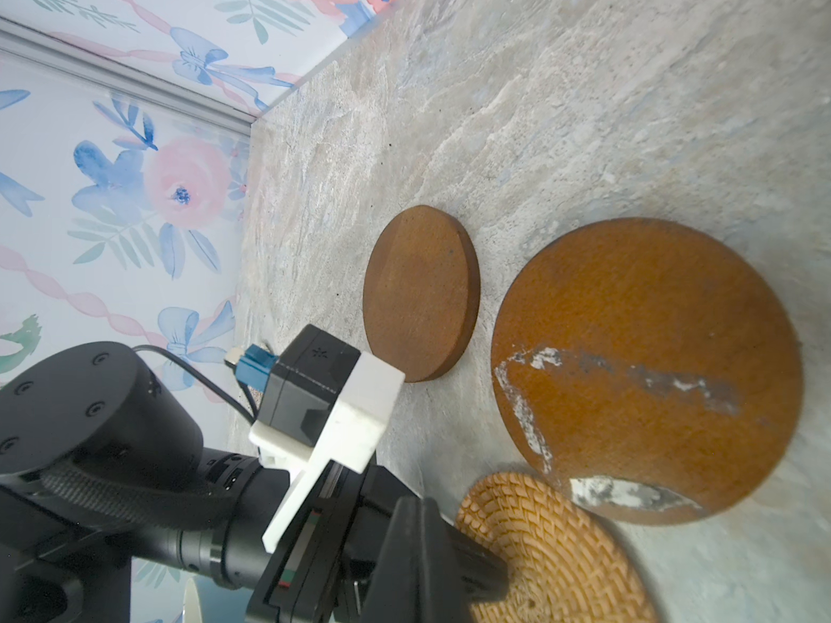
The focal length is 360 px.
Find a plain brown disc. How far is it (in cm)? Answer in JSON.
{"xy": [650, 382], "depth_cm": 12.9}
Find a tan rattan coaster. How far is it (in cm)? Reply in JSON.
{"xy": [576, 583], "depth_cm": 15.2}
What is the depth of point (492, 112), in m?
0.205
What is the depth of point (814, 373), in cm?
10.6
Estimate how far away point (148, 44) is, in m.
0.462
